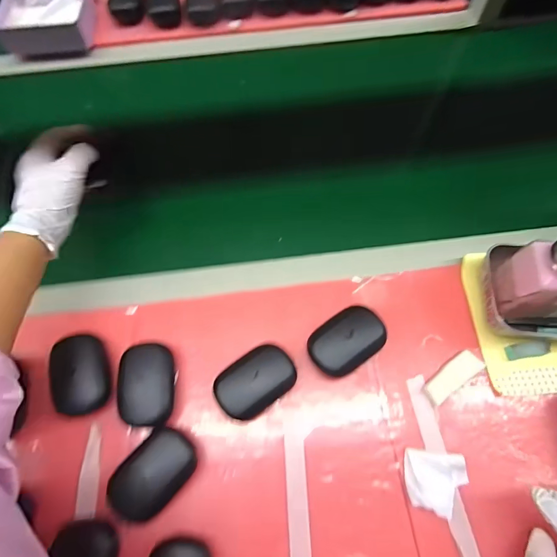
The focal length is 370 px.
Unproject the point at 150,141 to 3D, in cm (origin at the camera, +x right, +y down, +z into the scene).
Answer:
(-27.7, -29.6, 81.0)

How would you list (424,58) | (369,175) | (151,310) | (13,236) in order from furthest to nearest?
(369,175) → (424,58) → (151,310) → (13,236)

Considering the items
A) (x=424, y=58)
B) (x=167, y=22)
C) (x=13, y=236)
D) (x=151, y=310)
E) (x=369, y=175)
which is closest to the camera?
(x=13, y=236)

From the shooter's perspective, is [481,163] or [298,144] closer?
[481,163]

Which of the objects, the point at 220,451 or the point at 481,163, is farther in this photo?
the point at 481,163

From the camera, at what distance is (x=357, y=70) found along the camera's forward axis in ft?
2.564

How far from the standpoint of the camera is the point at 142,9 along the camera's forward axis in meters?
0.649

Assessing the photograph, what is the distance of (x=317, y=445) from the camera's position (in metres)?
0.381

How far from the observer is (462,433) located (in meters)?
0.382

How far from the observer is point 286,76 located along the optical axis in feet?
2.651

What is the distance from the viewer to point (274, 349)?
391 millimetres

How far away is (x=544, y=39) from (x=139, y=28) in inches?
26.75

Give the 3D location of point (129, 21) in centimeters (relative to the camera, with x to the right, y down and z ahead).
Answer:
(-25.9, -44.6, 64.8)

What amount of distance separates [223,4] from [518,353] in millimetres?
692

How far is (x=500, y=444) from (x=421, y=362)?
107 mm

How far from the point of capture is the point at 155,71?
2.412 ft

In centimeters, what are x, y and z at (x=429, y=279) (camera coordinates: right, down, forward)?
(17.7, 0.1, 43.8)

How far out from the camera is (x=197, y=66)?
2.505 ft

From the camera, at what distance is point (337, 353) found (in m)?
0.381

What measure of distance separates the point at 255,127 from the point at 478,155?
476mm

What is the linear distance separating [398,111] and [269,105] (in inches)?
11.04

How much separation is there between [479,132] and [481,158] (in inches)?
2.30

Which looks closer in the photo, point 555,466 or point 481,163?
point 555,466
